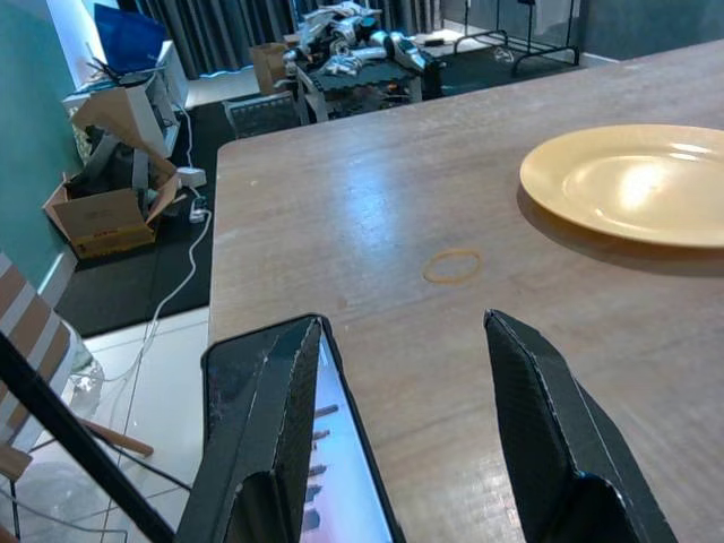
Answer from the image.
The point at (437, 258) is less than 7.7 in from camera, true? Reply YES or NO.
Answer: NO
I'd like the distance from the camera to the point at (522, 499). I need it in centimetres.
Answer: 8.3 cm
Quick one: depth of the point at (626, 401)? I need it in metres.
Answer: 0.217 m
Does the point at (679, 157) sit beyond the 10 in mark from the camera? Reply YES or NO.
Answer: YES
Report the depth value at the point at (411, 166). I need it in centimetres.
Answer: 47.4 cm
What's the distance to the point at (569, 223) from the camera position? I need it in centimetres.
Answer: 34.6 cm
